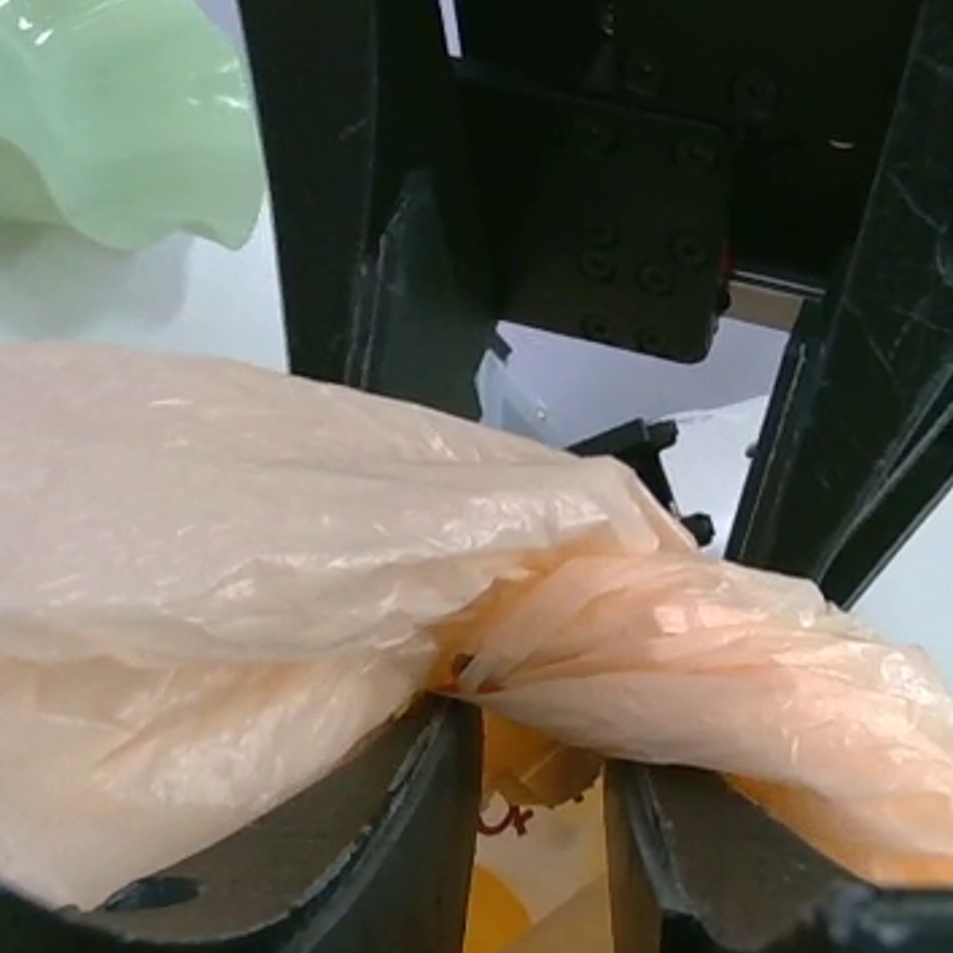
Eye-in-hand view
How much further along its pointing direction must the tool tip go to reach the level of the pale green wavy bowl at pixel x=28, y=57?
Approx. 35.6 cm
Operator question: is the pale green wavy bowl to the gripper's left in this view?
Yep
